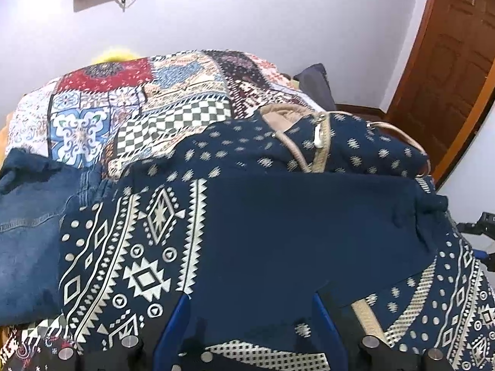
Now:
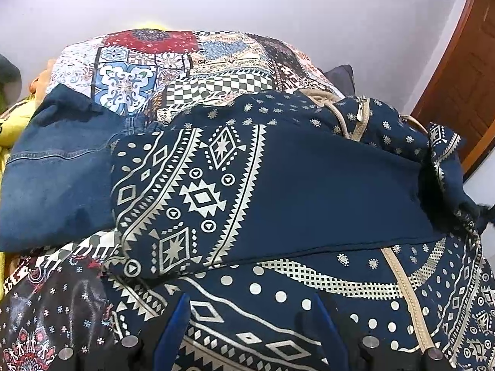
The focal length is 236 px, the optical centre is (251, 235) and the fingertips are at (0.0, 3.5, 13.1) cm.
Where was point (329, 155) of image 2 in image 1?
[285, 198]
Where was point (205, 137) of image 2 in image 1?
[143, 205]
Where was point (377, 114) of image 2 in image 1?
[341, 132]
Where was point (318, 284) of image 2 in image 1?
[273, 363]
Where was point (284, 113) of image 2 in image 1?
[227, 156]
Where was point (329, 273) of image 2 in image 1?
[286, 349]
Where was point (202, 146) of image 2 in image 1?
[140, 216]
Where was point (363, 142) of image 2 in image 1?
[328, 170]
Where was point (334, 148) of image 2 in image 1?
[290, 189]
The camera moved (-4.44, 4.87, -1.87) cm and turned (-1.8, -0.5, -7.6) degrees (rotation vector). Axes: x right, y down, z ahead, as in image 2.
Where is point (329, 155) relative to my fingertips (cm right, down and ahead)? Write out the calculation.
Match in image 1: (285, 198)
Lens distortion: too large to triangulate
Depth ~ 22.2 cm
Right of the camera ~ 8.0 cm
Down from the camera ~ -8.2 cm
From the fingertips = (right, down, depth) - fingertips = (8.0, -8.2, 22.2) - (0.0, 3.5, 13.1) = (8.0, -11.7, 9.1) cm
Would the fingertips close on that exact spot? no
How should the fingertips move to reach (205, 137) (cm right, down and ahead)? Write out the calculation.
Match in image 1: (143, 205)
Lens distortion: too large to triangulate
Depth ~ 20.8 cm
Right of the camera ~ -4.4 cm
Down from the camera ~ -9.3 cm
From the fingertips = (right, down, depth) - fingertips = (-4.4, -9.3, 20.8) - (0.0, 3.5, 13.1) = (-4.4, -12.8, 7.7) cm
Would the fingertips close on that exact spot? no
